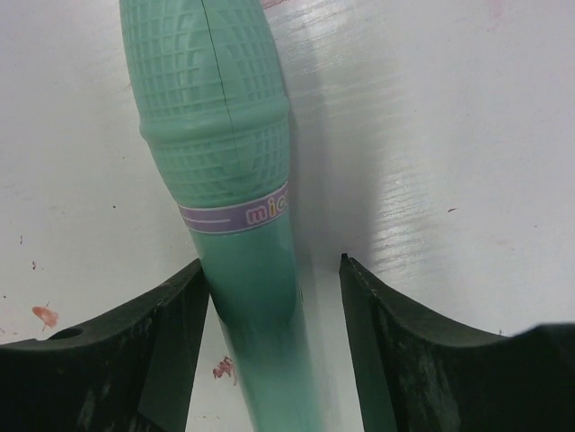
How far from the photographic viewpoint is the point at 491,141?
0.128 meters

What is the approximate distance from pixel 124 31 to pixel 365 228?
0.106 metres

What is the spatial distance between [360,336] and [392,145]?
6.9cm

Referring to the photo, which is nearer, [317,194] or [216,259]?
[216,259]

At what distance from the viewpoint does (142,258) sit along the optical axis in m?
0.156

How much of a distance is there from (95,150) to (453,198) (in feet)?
0.467

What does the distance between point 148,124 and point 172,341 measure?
0.203 feet

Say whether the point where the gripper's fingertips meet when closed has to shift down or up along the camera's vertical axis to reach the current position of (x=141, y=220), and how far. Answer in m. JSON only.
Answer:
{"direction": "up", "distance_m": 0.018}

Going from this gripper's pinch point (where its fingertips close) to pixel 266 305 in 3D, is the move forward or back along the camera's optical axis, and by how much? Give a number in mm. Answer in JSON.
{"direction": "back", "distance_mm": 24}

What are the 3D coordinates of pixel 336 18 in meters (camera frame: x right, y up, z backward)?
(0.016, 0.067, -0.117)

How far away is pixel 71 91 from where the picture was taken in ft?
0.430

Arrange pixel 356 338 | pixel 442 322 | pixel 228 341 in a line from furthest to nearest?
pixel 228 341 → pixel 356 338 → pixel 442 322

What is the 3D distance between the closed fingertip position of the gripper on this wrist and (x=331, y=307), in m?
0.034

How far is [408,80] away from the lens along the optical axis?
0.402 feet

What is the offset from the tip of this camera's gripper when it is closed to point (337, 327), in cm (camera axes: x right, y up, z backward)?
(2.8, -3.1, -1.4)

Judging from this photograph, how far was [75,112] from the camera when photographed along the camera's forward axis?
0.439 feet

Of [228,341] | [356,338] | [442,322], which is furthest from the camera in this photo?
[228,341]

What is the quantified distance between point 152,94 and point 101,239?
0.086 metres

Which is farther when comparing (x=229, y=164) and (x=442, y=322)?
(x=229, y=164)

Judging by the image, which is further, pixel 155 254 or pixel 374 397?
pixel 155 254

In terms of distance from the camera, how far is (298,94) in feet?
0.415

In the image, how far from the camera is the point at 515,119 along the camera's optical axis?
125mm

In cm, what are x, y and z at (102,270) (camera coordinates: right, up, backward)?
(-8.5, -2.4, -16.0)

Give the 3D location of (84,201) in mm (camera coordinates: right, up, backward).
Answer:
(-87, 7, -147)

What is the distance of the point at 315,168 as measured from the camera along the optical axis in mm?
136

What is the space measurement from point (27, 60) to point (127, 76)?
1.47 inches

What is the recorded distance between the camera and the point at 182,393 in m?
0.108
